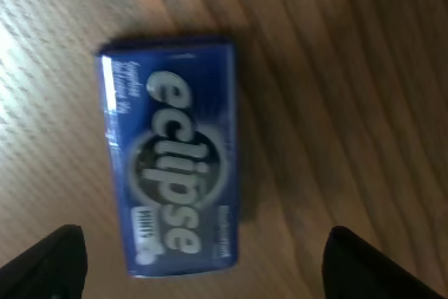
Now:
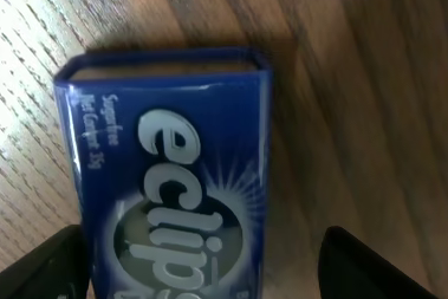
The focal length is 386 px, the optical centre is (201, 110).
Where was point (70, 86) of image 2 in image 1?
[104, 57]
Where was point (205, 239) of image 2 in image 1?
[195, 164]
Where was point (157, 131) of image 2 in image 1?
[162, 86]
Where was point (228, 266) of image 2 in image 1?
[212, 185]
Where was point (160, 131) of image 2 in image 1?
[163, 86]
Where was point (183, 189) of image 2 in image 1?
[179, 126]
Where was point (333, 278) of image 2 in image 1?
on the gripper
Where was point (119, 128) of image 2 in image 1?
[139, 84]
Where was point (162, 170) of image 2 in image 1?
[165, 113]
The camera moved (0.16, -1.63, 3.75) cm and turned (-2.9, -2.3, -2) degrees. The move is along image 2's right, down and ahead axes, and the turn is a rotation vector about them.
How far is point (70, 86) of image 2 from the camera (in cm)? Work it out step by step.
Same point in image 1: (104, 57)
Lens distortion: small
Corrected for the turn = (104, 57) rotated by (2.9, 2.3, 2) degrees = (122, 34)
Parallax in x = 122 - 70 = 52 px
Pixels from centre = 122 - 201 = -79 px
Depth = (focal length * move right - pixels from centre * move ahead) / parallax = (386 * 0.16 - (-79) * 3.75) / 52 = (61.76 - (-296.25)) / 52 = 358.01 / 52 = 6.9 cm
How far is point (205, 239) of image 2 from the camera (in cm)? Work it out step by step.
Same point in image 1: (195, 164)
Lens distortion: small
Corrected for the turn = (195, 164) rotated by (2.9, 2.3, 2) degrees = (209, 144)
Parallax in y = 144 - 239 = -95 px
Pixels from centre = 144 - 110 = 34 px
Depth = (focal length * move down - pixels from centre * move ahead) / parallax = (386 * (-1.63) - 34 * 3.75) / (-95) = (-629.18 - 127.5) / (-95) = -756.68 / (-95) = 8.0 cm
